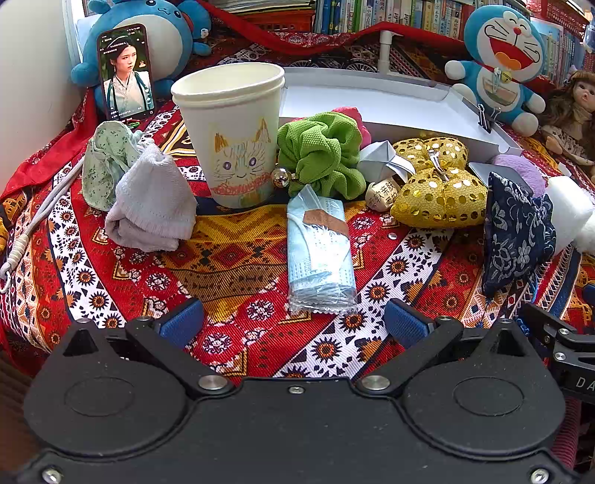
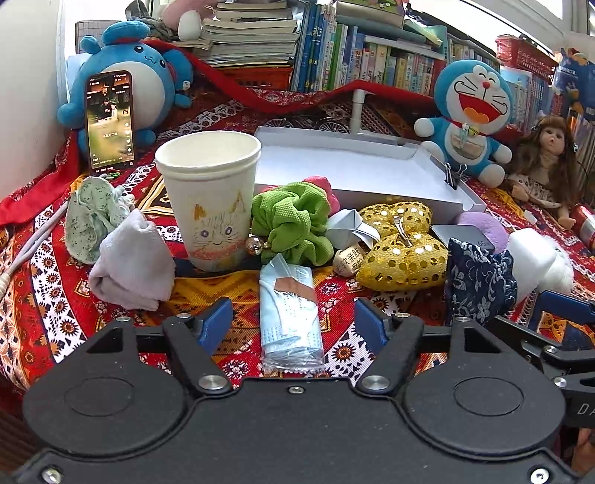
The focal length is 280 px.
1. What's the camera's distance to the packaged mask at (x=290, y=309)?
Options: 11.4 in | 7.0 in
7.0 in
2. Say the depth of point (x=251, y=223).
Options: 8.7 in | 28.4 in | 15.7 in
8.7 in
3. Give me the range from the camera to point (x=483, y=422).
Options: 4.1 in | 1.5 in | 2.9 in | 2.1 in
1.5 in
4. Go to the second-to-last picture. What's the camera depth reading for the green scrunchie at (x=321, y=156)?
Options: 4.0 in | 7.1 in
7.1 in
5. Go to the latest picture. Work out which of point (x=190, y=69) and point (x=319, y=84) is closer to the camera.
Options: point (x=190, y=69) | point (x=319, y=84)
point (x=190, y=69)
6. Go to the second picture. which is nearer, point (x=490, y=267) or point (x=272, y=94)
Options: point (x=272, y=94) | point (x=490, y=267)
point (x=490, y=267)
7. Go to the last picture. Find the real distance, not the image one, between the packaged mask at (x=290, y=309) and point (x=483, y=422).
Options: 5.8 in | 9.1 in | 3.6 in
5.8 in
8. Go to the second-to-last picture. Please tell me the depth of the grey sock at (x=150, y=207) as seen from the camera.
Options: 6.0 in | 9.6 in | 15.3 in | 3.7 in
6.0 in
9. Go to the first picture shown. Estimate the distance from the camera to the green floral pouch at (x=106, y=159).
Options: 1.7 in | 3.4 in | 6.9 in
6.9 in
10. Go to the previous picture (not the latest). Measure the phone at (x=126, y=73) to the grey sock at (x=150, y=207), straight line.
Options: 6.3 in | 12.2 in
12.2 in
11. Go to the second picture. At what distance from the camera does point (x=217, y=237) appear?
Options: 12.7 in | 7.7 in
7.7 in
